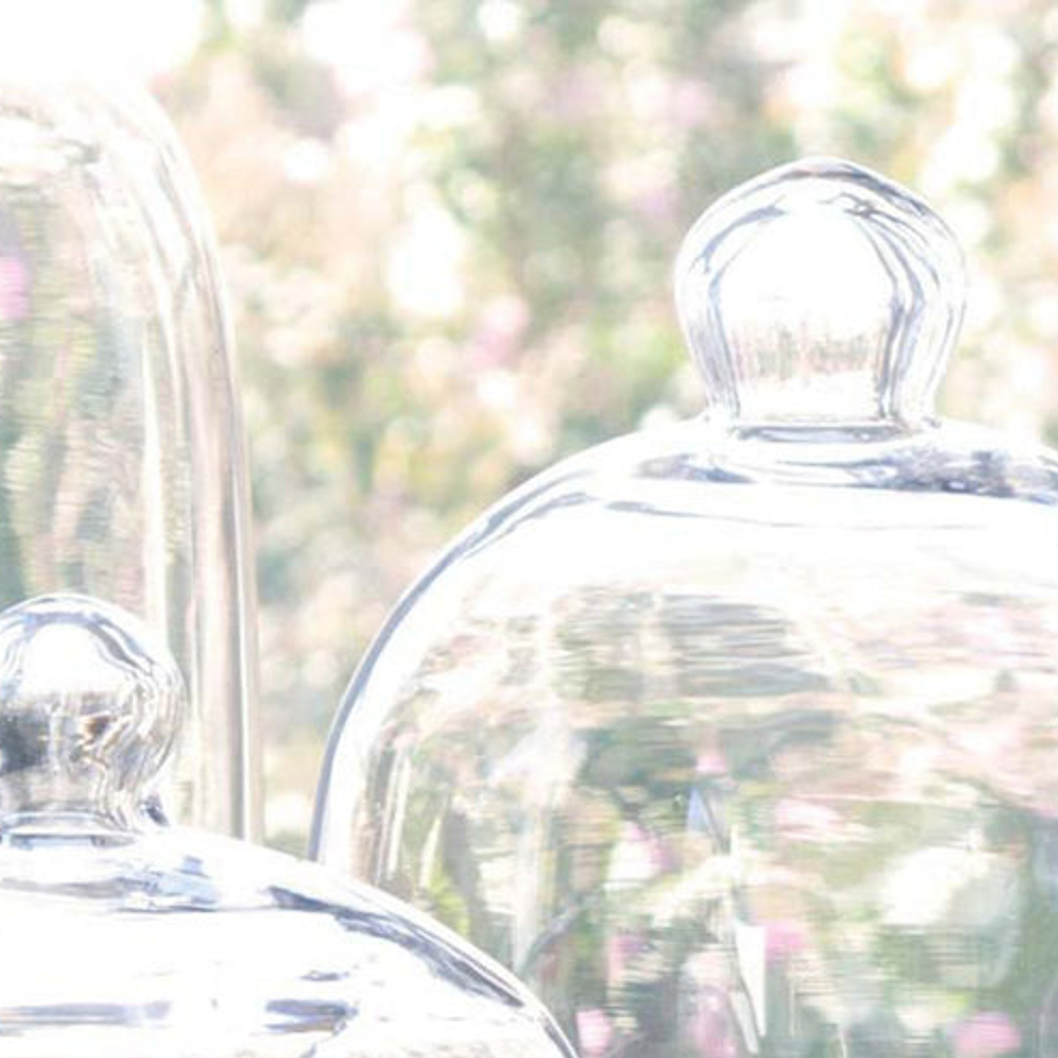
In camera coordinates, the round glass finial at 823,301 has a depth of 43.3 inches.
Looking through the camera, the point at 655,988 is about 43.8 inches away.
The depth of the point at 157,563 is 50.0 inches.
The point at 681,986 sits 43.9 inches from the camera.
